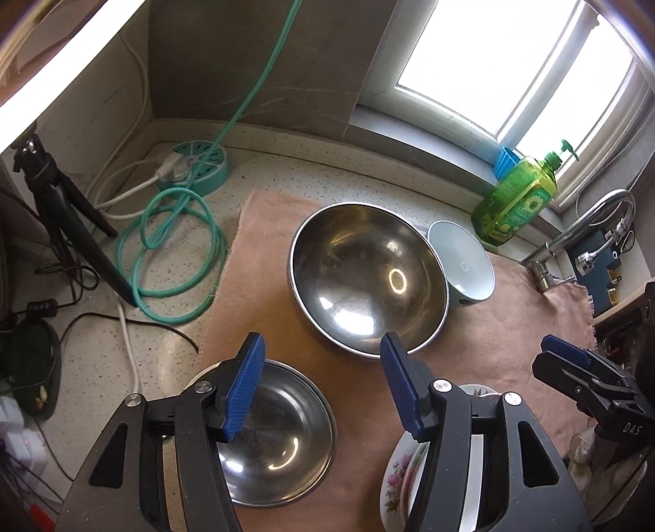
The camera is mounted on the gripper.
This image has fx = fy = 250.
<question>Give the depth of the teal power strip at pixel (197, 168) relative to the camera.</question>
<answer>28.3 centimeters.</answer>
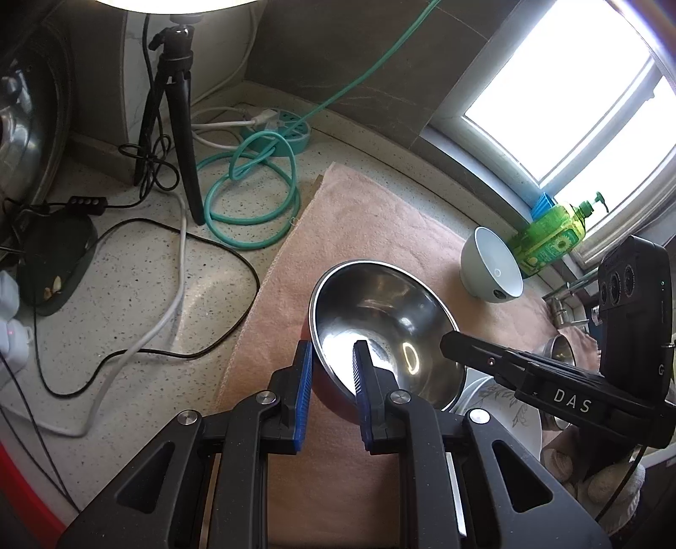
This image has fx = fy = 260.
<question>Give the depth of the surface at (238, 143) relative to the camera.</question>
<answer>34.4 centimeters.</answer>
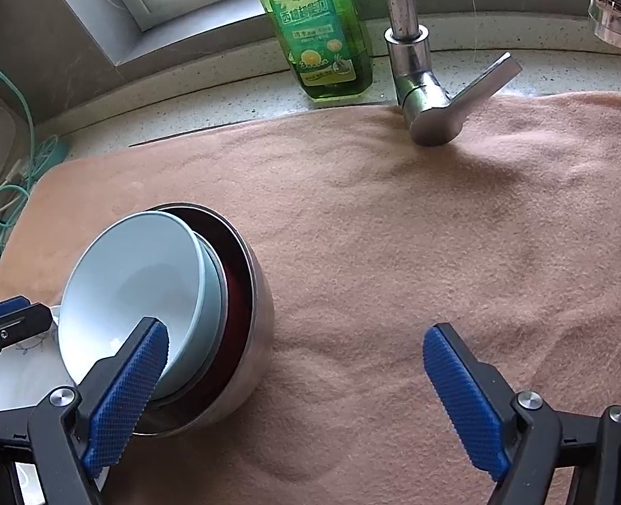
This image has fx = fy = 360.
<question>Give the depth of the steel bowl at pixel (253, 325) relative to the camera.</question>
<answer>16.7 centimeters.</answer>
